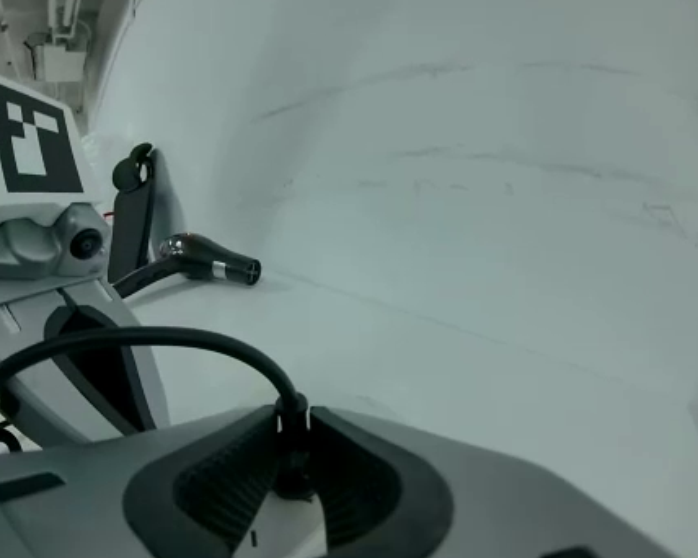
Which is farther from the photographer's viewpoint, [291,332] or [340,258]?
[340,258]

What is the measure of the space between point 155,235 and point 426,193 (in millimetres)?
1120

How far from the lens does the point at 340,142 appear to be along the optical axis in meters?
0.336

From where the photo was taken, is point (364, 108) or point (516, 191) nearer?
point (516, 191)

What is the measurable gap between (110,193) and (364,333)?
4.707 feet

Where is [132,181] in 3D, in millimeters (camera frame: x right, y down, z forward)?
(-806, -389, 691)

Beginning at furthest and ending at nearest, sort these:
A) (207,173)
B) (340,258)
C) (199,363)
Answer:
(207,173) > (340,258) > (199,363)

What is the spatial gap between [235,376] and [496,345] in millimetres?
288

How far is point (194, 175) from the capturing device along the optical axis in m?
0.585

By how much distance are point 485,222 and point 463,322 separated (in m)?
0.121

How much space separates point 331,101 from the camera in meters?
0.323

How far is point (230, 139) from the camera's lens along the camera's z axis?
1.523 ft

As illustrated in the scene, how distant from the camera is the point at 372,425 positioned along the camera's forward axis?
0.276ft

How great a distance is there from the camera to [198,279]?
0.414 metres

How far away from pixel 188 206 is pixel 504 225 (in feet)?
2.594

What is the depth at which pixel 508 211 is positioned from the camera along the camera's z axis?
0.252m

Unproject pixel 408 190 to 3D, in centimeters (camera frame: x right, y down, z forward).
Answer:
(7.6, -11.1, 30.5)

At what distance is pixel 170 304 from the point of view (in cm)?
31.8

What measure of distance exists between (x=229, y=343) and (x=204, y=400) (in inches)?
5.09

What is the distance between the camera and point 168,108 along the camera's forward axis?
1.975 ft

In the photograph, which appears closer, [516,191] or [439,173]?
[516,191]

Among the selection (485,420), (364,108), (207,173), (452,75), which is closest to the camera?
(485,420)

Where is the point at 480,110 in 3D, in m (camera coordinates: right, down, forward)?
(0.150, -0.183, 0.236)
